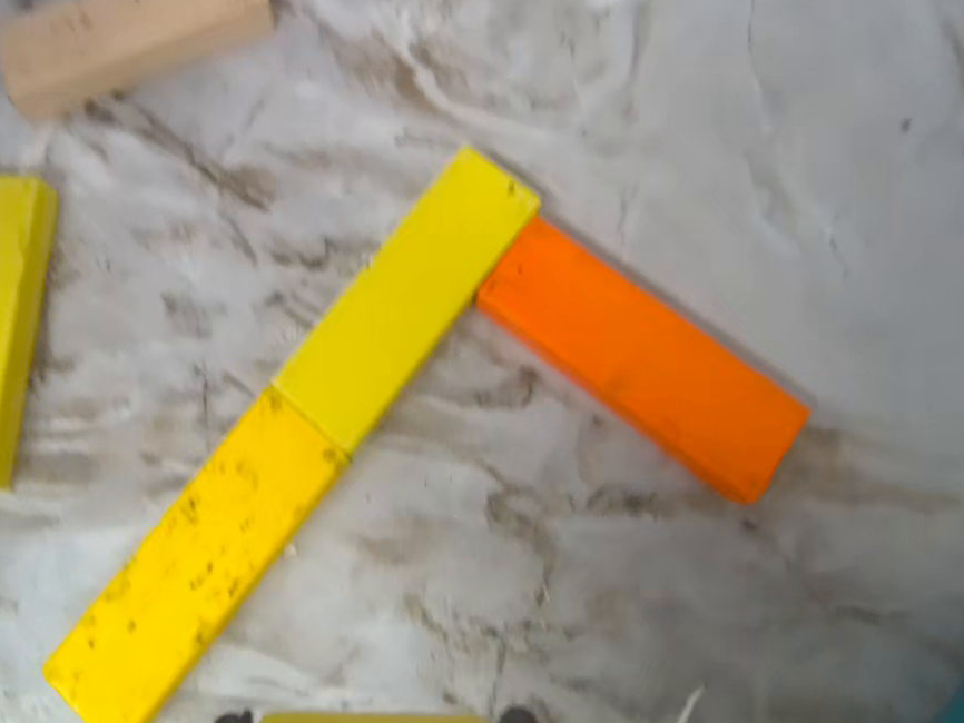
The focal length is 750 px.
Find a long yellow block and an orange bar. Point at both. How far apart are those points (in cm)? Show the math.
Long yellow block: pixel (141, 634), depth ≈ 19.3 cm
Orange bar: pixel (631, 352), depth ≈ 20.7 cm
Difference across the image ≈ 14.7 cm
Depth difference = 20.7 − 19.3 = 1.4 cm
Distance = √(difference across the image² + depth difference²) = √(14.7² + 1.4²) = 14.8 cm
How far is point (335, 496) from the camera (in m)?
0.21
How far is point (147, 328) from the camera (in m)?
0.23
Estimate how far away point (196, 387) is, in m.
0.23
